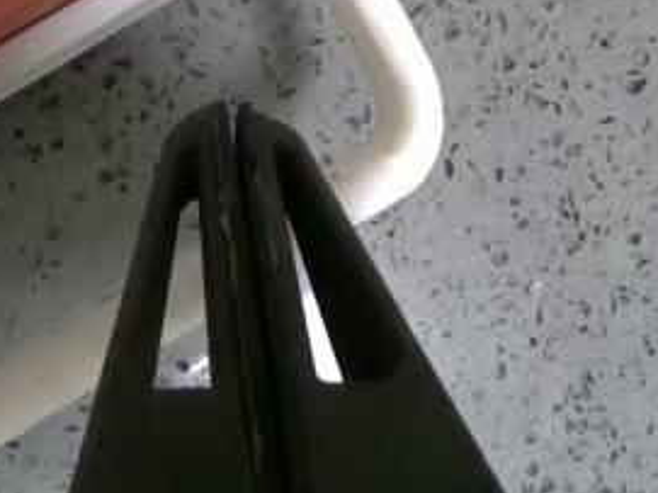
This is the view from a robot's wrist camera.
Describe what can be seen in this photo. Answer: Two black gripper fingers with long cut-outs reach in from the bottom of the view. Behind them, a thick, curved off-white tube-like piece lies in front of a grey surface with dark speckles. Part of a reddish-orange object with a white edge shows in the top left corner.
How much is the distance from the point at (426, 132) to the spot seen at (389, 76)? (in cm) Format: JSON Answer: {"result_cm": 1.1}
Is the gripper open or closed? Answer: Closed, or nearly so
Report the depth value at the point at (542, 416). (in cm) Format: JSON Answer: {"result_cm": 20.5}
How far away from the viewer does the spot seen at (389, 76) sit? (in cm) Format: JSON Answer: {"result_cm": 13.3}
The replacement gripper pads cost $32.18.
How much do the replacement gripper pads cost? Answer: The replacement gripper pads cost $32.18.
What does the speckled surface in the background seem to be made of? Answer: Terrazzo or speckled stone
